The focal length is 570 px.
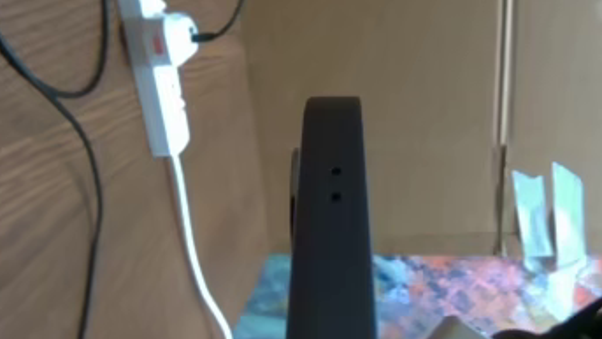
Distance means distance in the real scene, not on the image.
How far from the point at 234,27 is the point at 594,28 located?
0.574 metres

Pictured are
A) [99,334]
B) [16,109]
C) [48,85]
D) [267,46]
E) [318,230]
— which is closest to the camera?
[318,230]

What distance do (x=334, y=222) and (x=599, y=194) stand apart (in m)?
1.017

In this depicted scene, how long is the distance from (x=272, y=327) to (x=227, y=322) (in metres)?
0.340

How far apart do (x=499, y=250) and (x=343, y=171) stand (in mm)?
1014

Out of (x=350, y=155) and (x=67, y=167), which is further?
(x=67, y=167)

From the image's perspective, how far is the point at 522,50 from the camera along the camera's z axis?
0.908m

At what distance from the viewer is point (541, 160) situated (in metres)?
0.965

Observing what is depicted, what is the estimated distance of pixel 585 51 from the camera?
2.918 ft

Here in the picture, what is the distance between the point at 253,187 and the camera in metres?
1.025

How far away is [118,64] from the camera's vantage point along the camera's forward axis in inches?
22.79

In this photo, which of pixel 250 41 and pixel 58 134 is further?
pixel 250 41

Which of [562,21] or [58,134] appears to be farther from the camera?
[562,21]

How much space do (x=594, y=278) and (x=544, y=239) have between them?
0.129 m

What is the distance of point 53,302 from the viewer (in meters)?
0.469

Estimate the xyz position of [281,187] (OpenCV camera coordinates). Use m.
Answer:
(-0.034, 0.033, 1.081)

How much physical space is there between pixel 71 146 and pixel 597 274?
942 millimetres

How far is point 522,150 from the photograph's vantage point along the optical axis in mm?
965

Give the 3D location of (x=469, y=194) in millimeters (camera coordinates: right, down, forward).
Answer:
(305, 44, 1012)

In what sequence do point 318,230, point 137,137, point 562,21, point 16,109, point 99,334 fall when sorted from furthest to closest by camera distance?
point 562,21 > point 137,137 > point 99,334 > point 16,109 > point 318,230

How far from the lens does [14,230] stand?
1.400 ft

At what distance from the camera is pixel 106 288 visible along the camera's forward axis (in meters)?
0.544

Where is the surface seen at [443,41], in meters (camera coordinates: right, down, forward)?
(0.234, -0.210, 0.928)
